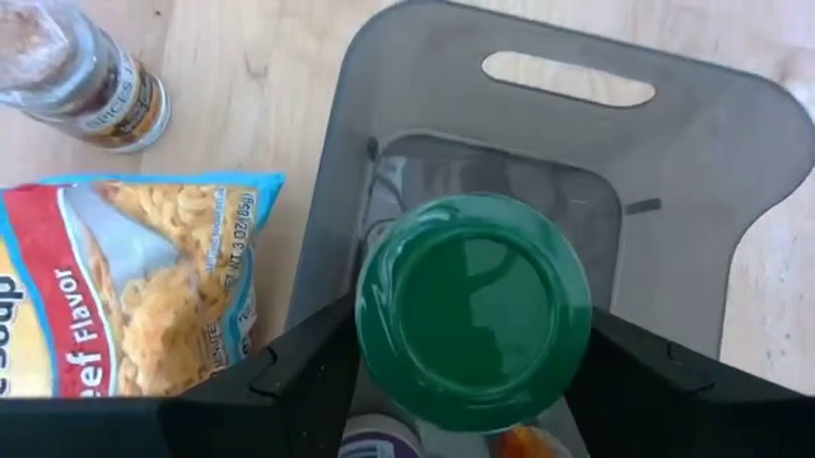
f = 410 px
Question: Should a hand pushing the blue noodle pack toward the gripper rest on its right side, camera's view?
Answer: no

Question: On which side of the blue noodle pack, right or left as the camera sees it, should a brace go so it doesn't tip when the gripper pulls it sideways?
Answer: right

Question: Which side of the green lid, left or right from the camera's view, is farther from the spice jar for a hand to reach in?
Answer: right

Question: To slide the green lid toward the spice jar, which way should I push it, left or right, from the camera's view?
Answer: left

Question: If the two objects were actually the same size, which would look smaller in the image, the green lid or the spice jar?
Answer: the spice jar

